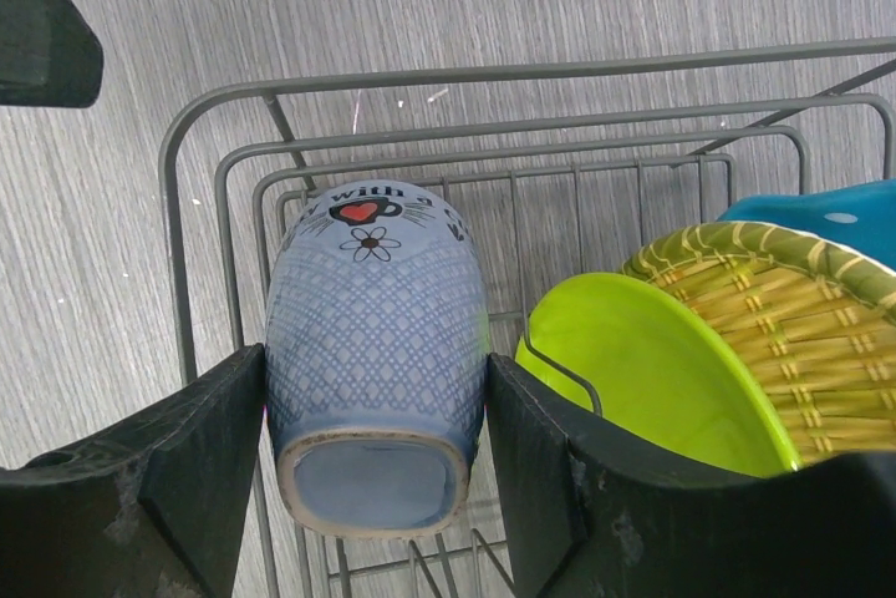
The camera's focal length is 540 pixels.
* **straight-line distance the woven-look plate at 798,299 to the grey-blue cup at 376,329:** 12.3 cm
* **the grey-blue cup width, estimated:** 5.3 cm
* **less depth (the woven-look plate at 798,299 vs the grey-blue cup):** The grey-blue cup
